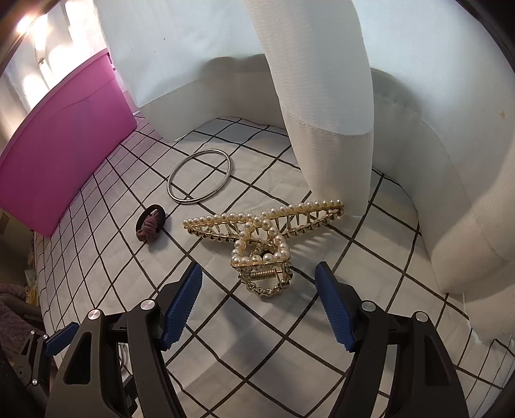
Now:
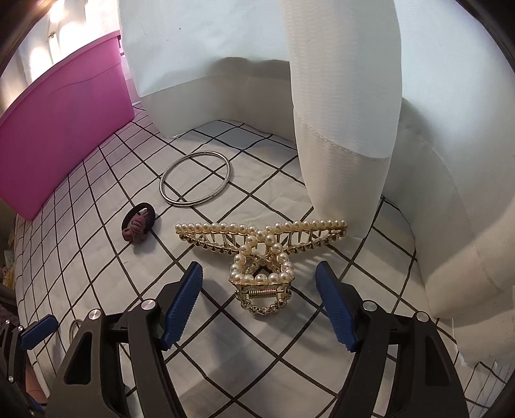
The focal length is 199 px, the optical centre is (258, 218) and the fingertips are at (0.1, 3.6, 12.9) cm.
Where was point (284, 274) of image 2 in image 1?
[278, 254]
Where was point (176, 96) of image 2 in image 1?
[173, 101]
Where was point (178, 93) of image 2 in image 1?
[174, 98]
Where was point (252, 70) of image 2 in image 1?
[240, 67]
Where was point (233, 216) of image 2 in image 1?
[236, 207]
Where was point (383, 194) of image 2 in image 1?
[382, 171]
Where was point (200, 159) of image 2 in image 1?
[202, 157]
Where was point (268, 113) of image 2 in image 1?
[261, 106]
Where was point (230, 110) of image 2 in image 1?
[227, 107]
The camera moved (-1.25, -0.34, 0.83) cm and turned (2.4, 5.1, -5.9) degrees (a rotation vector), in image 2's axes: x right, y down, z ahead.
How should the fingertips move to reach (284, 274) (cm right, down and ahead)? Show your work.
In image 1: (278, 254)
Lens distortion: small
With the camera's turn undone = (278, 254) rotated by (-2.4, -5.1, 5.9) degrees = (256, 263)
Shift in x = 256 − 284 = -28 px
Pixels from centre = 256 − 258 = -2 px
Depth = (focal length × move right − pixels from centre × move ahead) / shift = (199 × (-1.25) − (-2) × 0.83) / (-28) = (-248.75 − (-1.66)) / (-28) = -247.09 / (-28) = 8.8 cm
Right of the camera = (x − centre x) × depth / focal length = (284 − 258) × 8.8 / 199 = 1.1 cm
Down from the camera = (y − centre y) × depth / focal length = (274 − 218) × 8.8 / 199 = 2.5 cm
Offset = (right, down, depth) − fingertips = (1.1, 2.5, 8.8) − (0.1, 3.6, 12.9) = (1.0, -1.1, -4.1) cm
Would closing now pinch that exact spot? no
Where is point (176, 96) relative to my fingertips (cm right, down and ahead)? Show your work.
In image 1: (173, 101)
Lens distortion: too large to triangulate
Depth by eye ≈ 19.7 cm
Right of the camera ≈ -10.3 cm
Down from the camera ≈ -15.3 cm
Offset = (right, down, depth) − fingertips = (-10.3, -15.3, 19.7) − (0.1, 3.6, 12.9) = (-10.4, -18.9, 6.8) cm
Would closing now pinch that exact spot? no
